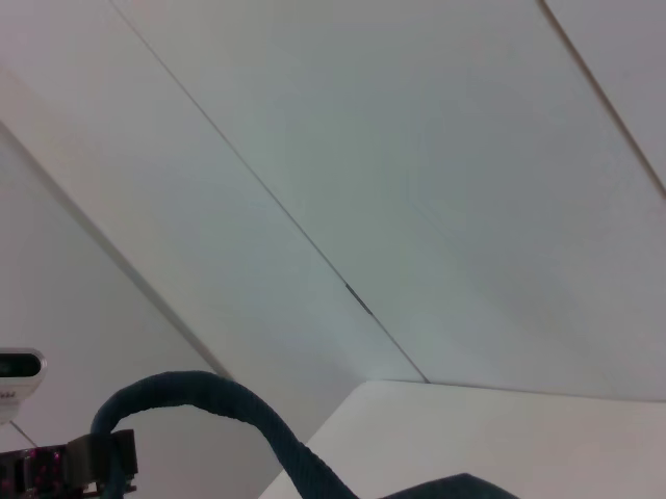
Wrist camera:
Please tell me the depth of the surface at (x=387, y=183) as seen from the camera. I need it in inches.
19.9 in
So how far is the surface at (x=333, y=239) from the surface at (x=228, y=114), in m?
0.156 m
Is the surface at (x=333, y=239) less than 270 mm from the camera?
nope
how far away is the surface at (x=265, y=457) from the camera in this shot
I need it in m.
1.487 m
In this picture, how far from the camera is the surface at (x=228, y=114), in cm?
59.8 cm
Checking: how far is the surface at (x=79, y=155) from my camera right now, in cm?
103.0 cm
